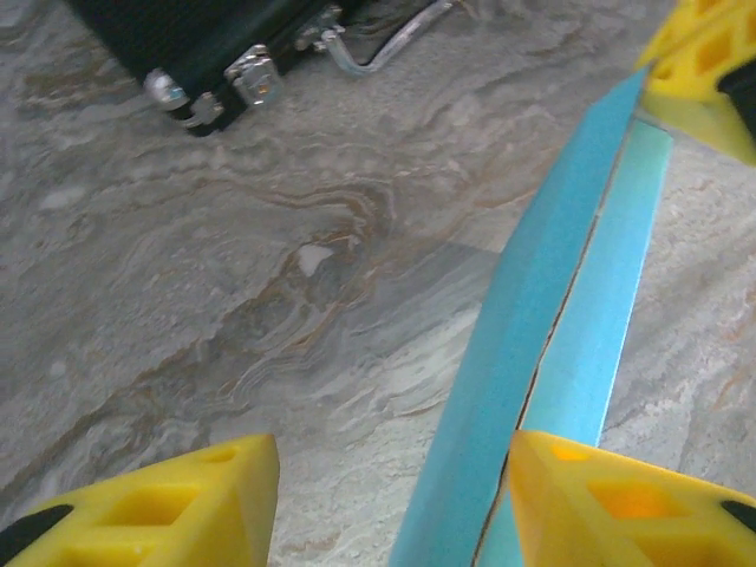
To aim at the silver latch at <253, 76>, where should the TCP go, across and up or down?
a: right 0.079 m, down 0.065 m
b: left 0.079 m, up 0.065 m
c: right 0.079 m, up 0.065 m
d: left 0.079 m, down 0.065 m
Answer: b
In the direction the gripper is pointing, how far off is the silver latch at <253, 76>?
a: 0.412 m
b: 0.221 m
c: 1.442 m
d: 0.771 m
Answer: b
